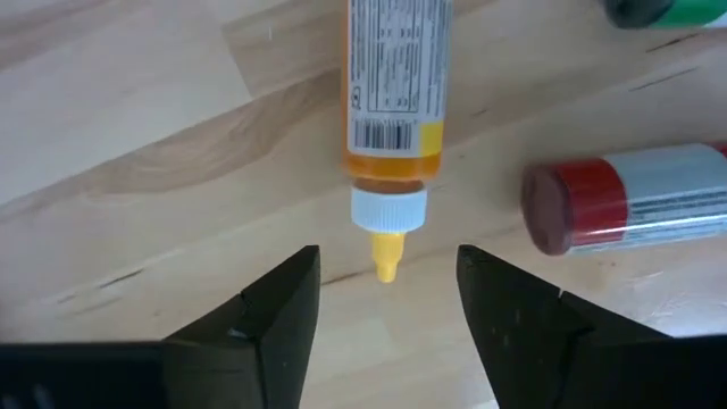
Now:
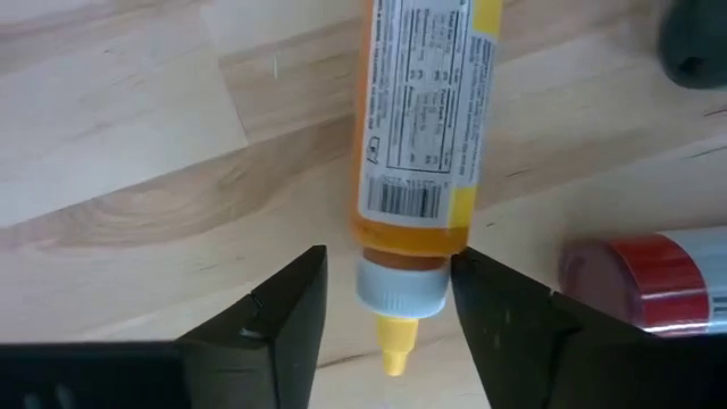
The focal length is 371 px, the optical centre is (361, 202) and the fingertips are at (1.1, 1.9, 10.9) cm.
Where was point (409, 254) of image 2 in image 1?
[391, 180]
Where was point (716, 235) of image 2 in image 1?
[645, 157]
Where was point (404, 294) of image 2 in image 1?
[391, 214]
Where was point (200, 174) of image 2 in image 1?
[215, 127]
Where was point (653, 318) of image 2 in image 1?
[583, 226]
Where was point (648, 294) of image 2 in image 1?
[582, 208]
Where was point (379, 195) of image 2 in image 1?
[364, 134]
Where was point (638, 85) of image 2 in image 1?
[581, 29]
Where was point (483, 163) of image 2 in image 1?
[446, 102]
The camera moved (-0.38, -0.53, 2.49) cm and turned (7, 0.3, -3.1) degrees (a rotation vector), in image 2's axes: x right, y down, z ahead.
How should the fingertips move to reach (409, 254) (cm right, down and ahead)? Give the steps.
In image 1: (391, 180)
Lens distortion: small
With the camera's turn undone = (391, 180) rotated by (-7, -0.3, 3.1) degrees = (389, 227)
Disparity in y = 227 - 254 = -27 px
Pixels from centre = 227 - 202 = 25 px
Depth = (focal length * move down - pixels from centre * move ahead) / disparity = (371 * (-0.53) - 25 * 2.49) / (-27) = (-196.63 - 62.25) / (-27) = -258.88 / (-27) = 9.6 cm
Right of the camera = (x - centre x) * depth / focal length = (409 - 361) * 9.6 / 371 = 1.2 cm
Down from the camera = (y - centre y) * depth / focal length = (254 - 202) * 9.6 / 371 = 1.3 cm
From the fingertips = (right, down, depth) - fingertips = (1.2, 1.3, 9.6) - (1.1, 1.9, 10.9) = (0.1, -0.6, -1.3) cm
Between the fingers? yes
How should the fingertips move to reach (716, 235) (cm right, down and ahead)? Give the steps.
In image 1: (645, 157)
Lens distortion: small
With the camera's turn undone = (645, 157) rotated by (-7, -0.3, 3.1) degrees = (641, 218)
Disparity in x = 641 - 716 = -75 px
Pixels from centre = 641 - 361 = 280 px
Depth = (focal length * move right - pixels from centre * move ahead) / disparity = (371 * (-0.38) - 280 * 2.49) / (-75) = (-140.98 - 697.2) / (-75) = -838.18 / (-75) = 11.2 cm
Right of the camera ~ 10.9 cm
Down from the camera ~ 1.0 cm
From the fingertips = (right, down, depth) - fingertips = (10.9, 1.0, 11.2) - (1.1, 1.9, 10.9) = (9.8, -0.9, 0.3) cm
Between the fingers? no
